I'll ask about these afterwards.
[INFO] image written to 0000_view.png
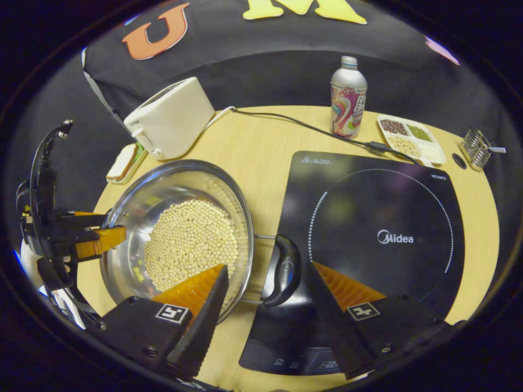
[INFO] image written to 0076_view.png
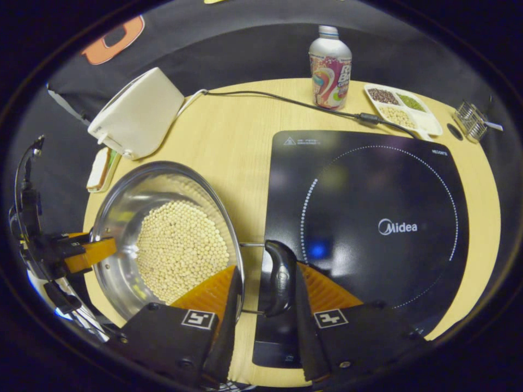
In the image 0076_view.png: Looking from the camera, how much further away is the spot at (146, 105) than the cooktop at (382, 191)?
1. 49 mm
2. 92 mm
2
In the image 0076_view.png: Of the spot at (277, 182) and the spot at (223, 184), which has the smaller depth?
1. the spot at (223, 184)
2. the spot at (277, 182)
2
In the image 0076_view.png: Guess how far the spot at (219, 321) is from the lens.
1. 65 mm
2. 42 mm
1
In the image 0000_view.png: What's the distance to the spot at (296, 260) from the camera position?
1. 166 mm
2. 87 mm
1
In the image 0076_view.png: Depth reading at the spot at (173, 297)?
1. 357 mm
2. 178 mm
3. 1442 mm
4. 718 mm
2
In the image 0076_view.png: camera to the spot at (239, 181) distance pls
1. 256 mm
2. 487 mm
1
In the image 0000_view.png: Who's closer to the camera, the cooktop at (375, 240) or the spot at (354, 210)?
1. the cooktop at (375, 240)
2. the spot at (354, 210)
1
